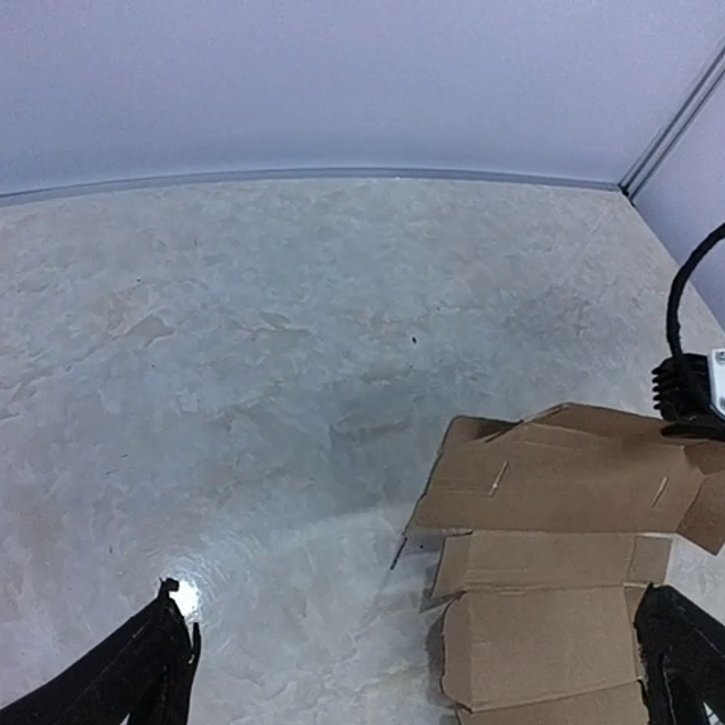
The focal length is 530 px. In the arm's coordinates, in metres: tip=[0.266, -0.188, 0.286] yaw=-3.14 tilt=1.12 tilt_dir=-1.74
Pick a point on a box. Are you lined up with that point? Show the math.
Box: pixel (561, 505)
Going straight down, the gripper lands at: (271, 675)
Gap right in the picture ~ 0.188 m
Gap up in the picture ~ 0.119 m
Picture right, in the arm's axes = (cos(yaw), sin(yaw)) = (cos(-3.14), sin(-3.14)) = (-1.000, -0.002)
Picture up, in the arm's axes = (-sin(yaw), cos(yaw)) = (0.002, -1.000)
Move = gap right * picture right + gap up * picture up = 0.188 * (-1.000, -0.002) + 0.119 * (0.002, -1.000) = (-0.188, -0.119) m
Target = tip + move = (0.266, -0.188) + (-0.188, -0.119) = (0.078, -0.307) m
Length of the move = sqrt((-0.188)**2 + (-0.119)**2) = 0.222 m
Lined up (within 0.02 m)? 0.222 >= 0.02, so no
